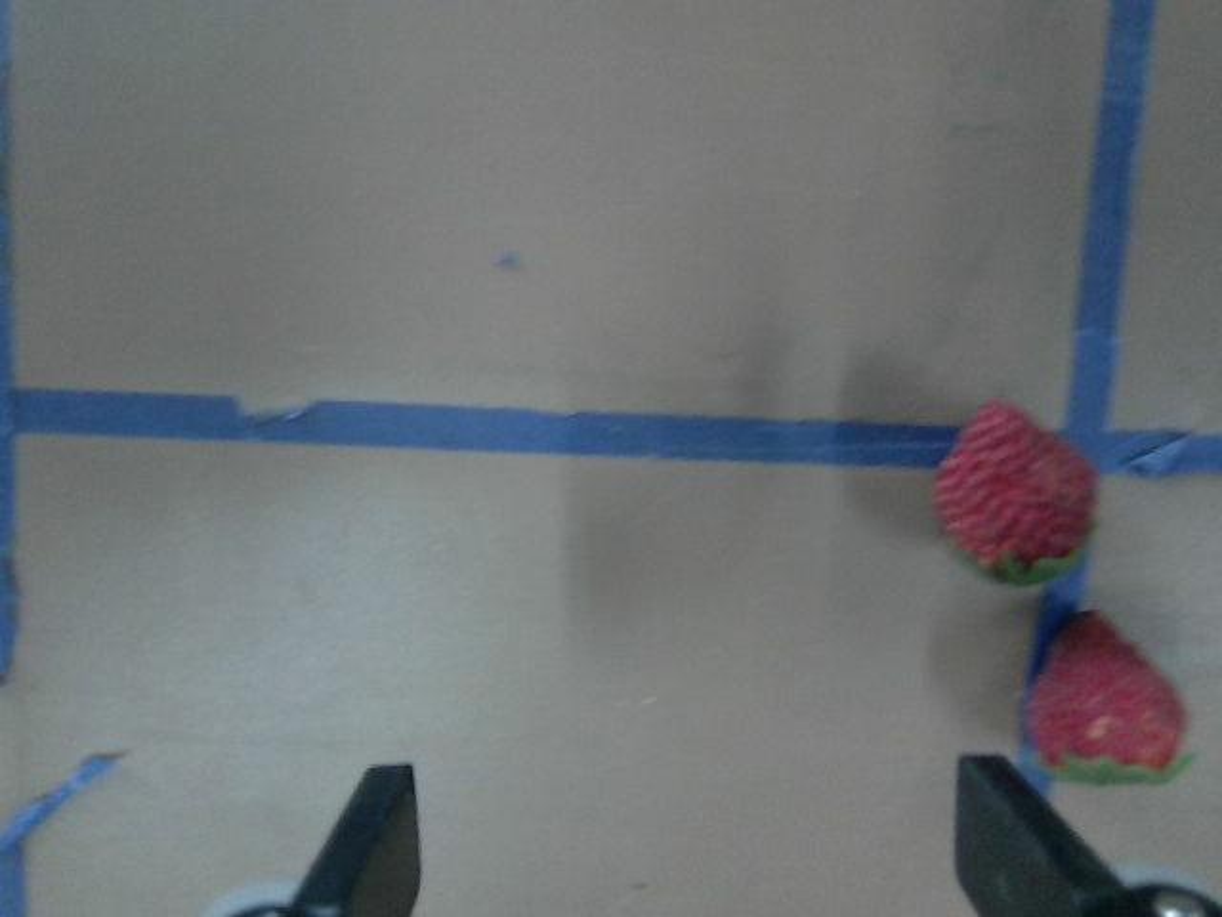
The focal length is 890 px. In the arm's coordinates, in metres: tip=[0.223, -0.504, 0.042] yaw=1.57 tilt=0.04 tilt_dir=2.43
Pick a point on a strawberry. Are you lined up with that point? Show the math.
Strawberry: pixel (1016, 488)
Spot straight below the gripper: (662, 695)
Gap right in the picture ~ 0.069 m
Gap up in the picture ~ 0.050 m
Picture right, in the arm's axes = (cos(yaw), sin(yaw)) = (cos(1.57), sin(1.57)) = (0.001, 1.000)
Picture up, in the arm's axes = (-sin(yaw), cos(yaw)) = (-1.000, 0.001)
Move = gap right * picture right + gap up * picture up = 0.069 * (0.001, 1.000) + 0.050 * (-1.000, 0.001) = (-0.050, 0.069) m
Target = tip + move = (0.223, -0.504) + (-0.050, 0.069) = (0.173, -0.435) m
Length of the move = sqrt((-0.050)**2 + 0.069**2) = 0.085 m
Lined up (within 0.02 m)? 0.085 >= 0.02, so no
